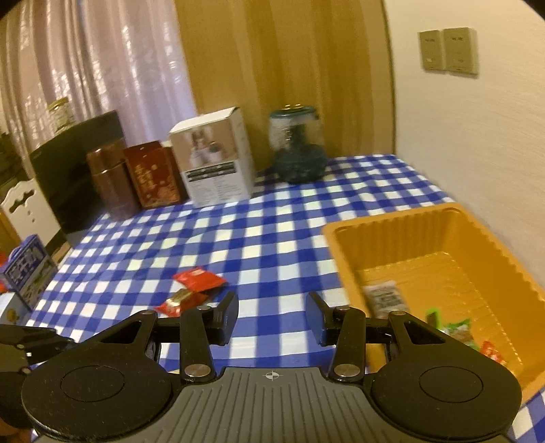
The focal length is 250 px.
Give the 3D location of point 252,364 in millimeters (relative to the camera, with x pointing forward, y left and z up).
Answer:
(241, 18, -135)

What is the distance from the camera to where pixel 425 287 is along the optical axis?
27.4 cm

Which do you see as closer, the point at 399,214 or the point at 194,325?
the point at 194,325

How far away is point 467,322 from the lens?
0.20m

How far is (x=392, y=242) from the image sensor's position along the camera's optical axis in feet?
1.01

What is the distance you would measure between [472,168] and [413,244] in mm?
214

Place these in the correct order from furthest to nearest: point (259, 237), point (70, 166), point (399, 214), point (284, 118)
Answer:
point (70, 166) > point (284, 118) > point (259, 237) > point (399, 214)

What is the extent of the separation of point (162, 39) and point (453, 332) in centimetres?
169.7

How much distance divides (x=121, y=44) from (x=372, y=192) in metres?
1.64

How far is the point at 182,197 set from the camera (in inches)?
23.34

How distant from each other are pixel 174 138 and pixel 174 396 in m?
0.51

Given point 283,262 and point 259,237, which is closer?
point 283,262

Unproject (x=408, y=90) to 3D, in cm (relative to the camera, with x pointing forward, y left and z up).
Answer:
(47.6, -33.4, 34.6)

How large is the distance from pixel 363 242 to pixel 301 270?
9.3cm

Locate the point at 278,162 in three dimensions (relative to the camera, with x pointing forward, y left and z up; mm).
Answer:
(545, -19, 158)

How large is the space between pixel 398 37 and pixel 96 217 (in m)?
1.11

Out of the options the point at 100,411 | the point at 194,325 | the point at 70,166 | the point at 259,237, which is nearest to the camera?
the point at 100,411

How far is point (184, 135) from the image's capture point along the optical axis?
0.46 m

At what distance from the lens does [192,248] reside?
43.5 cm

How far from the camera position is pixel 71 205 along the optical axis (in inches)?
29.83

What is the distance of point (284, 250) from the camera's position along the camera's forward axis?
38.7 cm

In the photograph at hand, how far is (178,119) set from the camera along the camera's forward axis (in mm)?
1354

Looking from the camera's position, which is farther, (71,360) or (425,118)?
(425,118)
